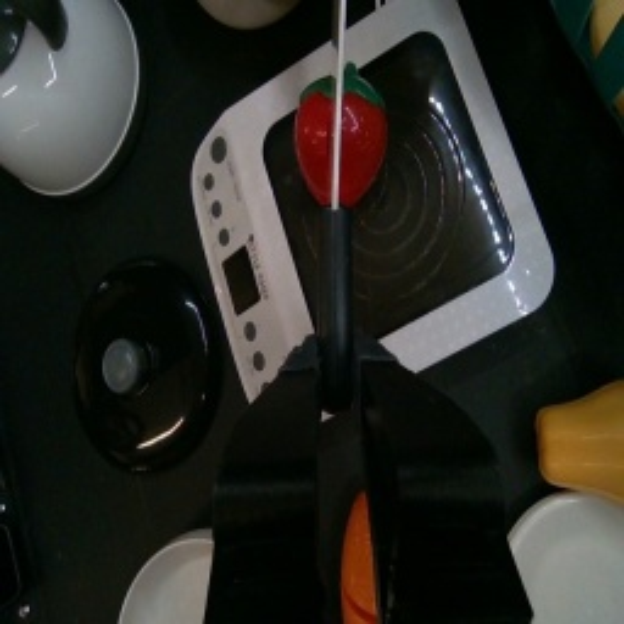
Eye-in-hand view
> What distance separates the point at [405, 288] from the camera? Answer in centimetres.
21.1
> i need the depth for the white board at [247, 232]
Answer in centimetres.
22.7
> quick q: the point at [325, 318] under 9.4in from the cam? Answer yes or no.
Yes.
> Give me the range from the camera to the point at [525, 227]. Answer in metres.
0.200
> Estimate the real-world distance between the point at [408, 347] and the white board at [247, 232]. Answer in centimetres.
10.5
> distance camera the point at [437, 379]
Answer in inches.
9.1
